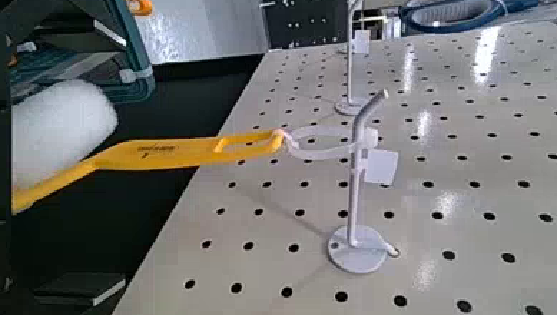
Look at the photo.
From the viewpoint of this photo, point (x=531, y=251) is 163 mm away.
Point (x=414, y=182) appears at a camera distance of 217 mm.
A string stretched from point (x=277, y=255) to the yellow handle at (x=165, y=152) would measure 89 mm.
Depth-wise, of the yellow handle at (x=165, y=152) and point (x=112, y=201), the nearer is the yellow handle at (x=165, y=152).
